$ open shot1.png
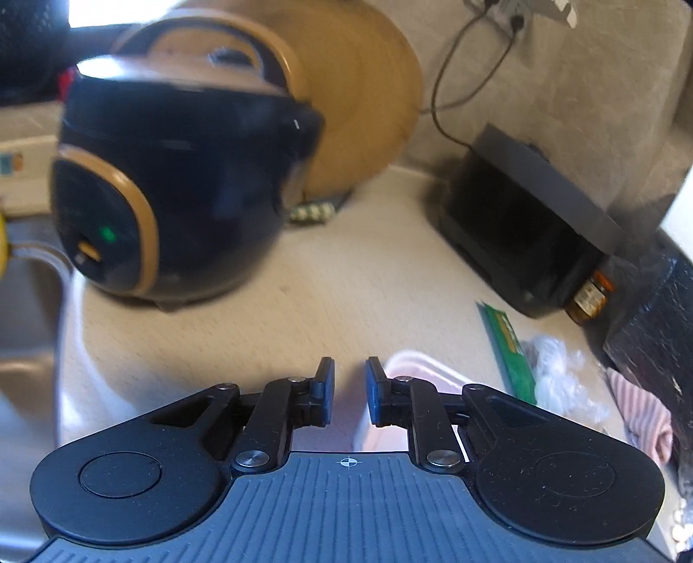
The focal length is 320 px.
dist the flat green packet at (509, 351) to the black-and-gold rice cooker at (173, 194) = 39.5 cm
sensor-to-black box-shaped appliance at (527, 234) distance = 44.7 cm
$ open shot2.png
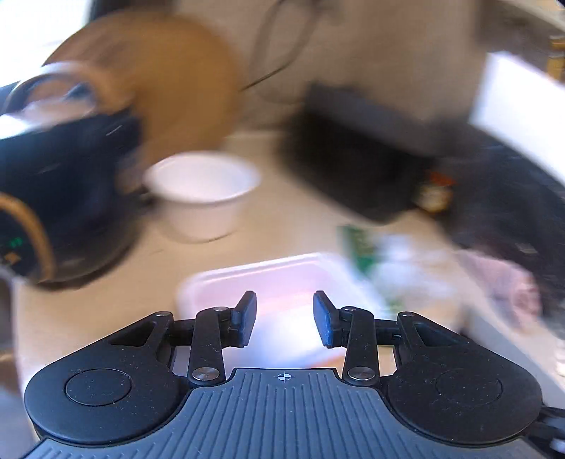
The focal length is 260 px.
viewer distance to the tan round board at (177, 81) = 36.7 cm
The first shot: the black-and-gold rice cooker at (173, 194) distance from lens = 15.9 cm
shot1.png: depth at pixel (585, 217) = 37.6 cm
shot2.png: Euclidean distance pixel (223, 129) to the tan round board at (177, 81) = 12.2 cm
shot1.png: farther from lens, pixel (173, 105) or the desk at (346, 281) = the desk at (346, 281)
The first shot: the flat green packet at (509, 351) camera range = 37.2 cm
